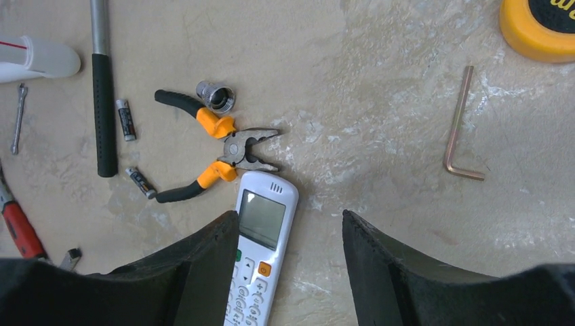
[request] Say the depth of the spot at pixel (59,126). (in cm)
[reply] 36.9 cm
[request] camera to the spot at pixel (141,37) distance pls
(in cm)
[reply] 28.3 cm
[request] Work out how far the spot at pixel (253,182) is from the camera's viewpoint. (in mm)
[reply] 214 mm
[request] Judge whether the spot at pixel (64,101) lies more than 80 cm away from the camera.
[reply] no
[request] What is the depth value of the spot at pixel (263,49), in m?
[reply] 0.223 m
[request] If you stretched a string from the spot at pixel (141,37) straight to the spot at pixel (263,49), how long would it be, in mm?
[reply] 143 mm
